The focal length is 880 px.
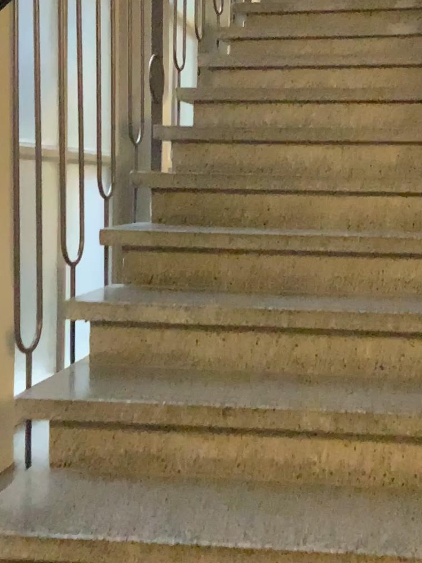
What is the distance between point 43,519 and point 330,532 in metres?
0.54

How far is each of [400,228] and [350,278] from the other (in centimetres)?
30

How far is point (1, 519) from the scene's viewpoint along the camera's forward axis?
172 centimetres

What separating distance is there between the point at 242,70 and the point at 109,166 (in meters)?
1.16

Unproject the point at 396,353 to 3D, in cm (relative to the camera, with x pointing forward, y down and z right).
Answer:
(206, 17, 44)

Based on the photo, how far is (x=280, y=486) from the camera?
6.11 ft

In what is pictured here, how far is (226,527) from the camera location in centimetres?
166

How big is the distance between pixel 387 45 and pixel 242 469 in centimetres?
238

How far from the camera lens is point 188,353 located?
2145mm

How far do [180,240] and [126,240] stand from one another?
0.52ft

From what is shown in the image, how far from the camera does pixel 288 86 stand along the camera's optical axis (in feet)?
11.1

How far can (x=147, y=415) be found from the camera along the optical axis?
6.30 ft

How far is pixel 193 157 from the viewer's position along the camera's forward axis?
2.92 meters

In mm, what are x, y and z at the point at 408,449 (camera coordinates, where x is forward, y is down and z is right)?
(1812, 343, 407)

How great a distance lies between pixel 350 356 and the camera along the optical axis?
2073 millimetres

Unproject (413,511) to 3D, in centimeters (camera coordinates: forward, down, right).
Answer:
(173, 45, 40)

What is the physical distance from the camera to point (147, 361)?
216 cm
